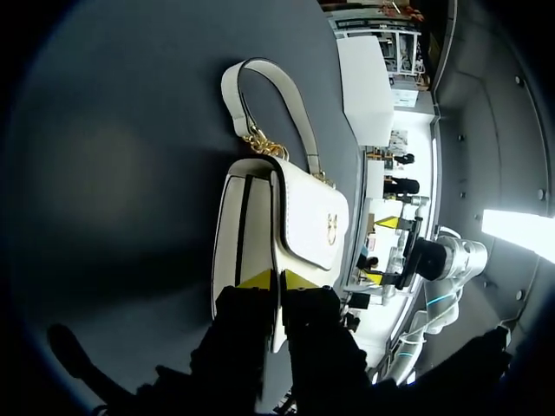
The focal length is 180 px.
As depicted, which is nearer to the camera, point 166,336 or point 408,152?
point 166,336

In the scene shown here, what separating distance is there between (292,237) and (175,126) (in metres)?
0.10

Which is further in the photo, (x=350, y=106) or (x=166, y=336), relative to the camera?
(x=350, y=106)

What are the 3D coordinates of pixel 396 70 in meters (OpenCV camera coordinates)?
(2.486, -2.834, 2.395)

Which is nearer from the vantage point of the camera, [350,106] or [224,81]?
[224,81]

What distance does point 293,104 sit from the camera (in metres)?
0.19

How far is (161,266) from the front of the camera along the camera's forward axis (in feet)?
0.30

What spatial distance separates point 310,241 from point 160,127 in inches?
5.08

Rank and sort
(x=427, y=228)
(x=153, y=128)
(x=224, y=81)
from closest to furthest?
(x=153, y=128) < (x=224, y=81) < (x=427, y=228)

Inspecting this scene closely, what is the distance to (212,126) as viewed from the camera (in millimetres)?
116

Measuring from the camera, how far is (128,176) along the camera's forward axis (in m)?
0.07

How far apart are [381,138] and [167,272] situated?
0.70m

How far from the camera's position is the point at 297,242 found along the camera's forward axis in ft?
0.40

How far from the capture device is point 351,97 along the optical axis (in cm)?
43.1

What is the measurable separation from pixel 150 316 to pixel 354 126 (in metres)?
0.64

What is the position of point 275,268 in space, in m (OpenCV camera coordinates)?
(-0.001, 0.039, 0.112)

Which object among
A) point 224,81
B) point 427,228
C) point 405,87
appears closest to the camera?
point 224,81

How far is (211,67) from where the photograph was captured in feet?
0.33

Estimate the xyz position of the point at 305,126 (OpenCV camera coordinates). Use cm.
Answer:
(3.7, -10.3, 21.9)

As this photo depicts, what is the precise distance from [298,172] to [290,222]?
39mm

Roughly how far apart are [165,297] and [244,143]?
0.13 m

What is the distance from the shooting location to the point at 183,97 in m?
0.09

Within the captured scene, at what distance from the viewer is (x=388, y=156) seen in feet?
14.33
